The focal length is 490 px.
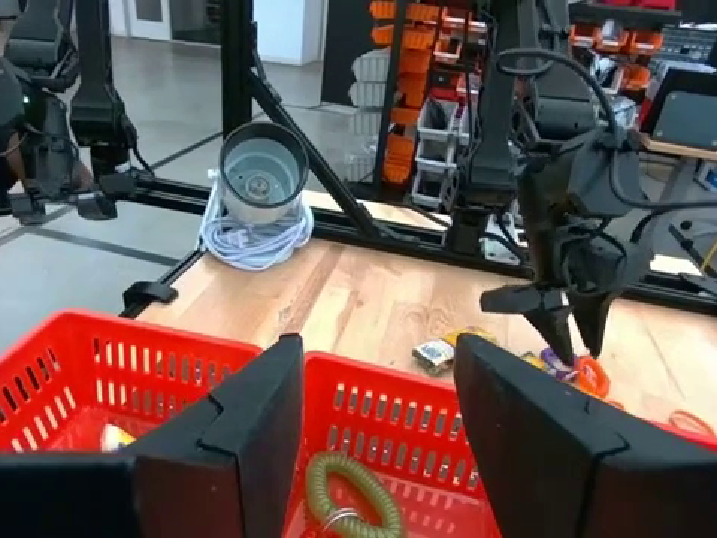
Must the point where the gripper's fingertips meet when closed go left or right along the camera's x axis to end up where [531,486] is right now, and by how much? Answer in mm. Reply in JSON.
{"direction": "right", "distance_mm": 22}

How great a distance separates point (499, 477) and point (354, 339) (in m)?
0.471

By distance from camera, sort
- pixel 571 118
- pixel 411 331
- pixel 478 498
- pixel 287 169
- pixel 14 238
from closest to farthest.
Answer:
pixel 478 498
pixel 571 118
pixel 411 331
pixel 287 169
pixel 14 238

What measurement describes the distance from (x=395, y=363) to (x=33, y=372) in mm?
365

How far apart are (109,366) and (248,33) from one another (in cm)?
52.9

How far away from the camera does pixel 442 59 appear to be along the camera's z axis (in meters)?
2.372

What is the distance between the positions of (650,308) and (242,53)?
0.662 meters

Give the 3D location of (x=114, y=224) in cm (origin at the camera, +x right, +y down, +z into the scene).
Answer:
(-127.7, -23.0, 243.9)

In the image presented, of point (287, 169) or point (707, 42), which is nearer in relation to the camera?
point (287, 169)

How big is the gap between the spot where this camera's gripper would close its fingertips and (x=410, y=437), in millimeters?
140

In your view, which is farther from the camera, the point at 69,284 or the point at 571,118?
the point at 69,284

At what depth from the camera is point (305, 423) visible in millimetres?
236

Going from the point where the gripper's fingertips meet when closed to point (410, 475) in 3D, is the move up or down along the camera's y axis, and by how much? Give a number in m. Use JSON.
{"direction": "down", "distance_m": 0.084}

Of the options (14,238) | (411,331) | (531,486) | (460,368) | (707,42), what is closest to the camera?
(531,486)

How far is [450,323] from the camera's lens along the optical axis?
601mm

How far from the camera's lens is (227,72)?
654 millimetres

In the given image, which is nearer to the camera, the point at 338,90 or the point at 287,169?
the point at 287,169

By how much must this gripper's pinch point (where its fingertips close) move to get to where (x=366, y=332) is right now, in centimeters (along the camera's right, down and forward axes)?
(0.4, 5.5, 45.6)

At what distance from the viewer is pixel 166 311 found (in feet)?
1.815

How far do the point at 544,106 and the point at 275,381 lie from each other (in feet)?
1.556

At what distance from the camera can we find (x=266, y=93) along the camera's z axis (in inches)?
26.07

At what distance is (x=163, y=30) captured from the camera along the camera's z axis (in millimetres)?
5338

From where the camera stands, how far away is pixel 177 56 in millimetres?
5231

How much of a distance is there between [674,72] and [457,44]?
0.898 m

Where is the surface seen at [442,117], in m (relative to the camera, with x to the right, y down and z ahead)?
(0.407, -0.740, 2.382)

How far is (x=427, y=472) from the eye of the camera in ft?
0.780

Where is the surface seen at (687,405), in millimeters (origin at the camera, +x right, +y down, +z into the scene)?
(346, 144, 523)
